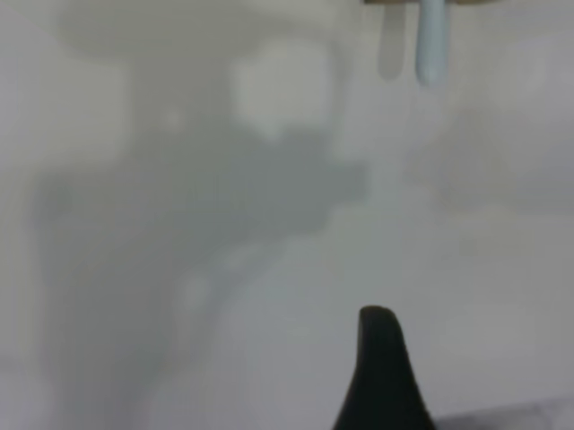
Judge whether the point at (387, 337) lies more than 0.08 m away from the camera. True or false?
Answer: True
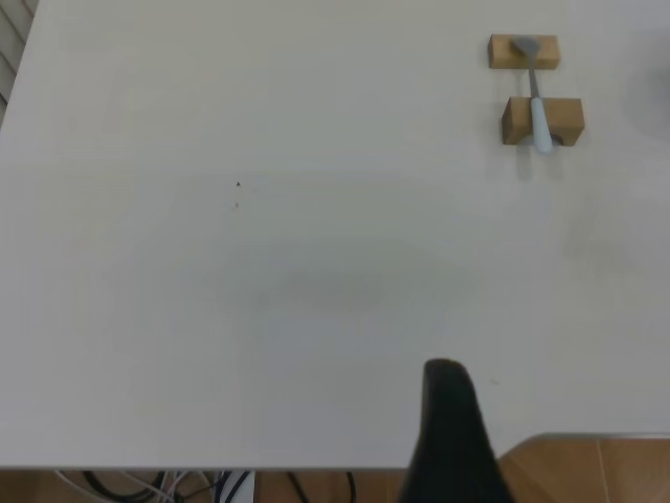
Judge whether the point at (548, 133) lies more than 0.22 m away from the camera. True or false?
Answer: True
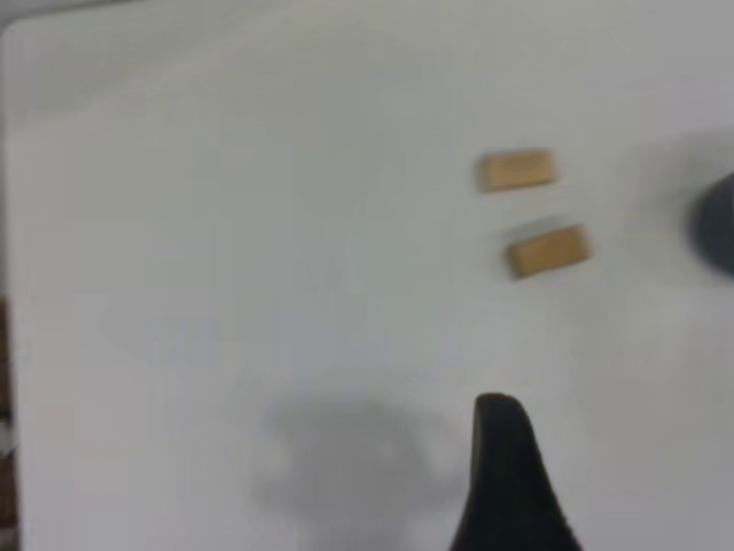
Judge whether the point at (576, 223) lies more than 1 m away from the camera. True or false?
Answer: False
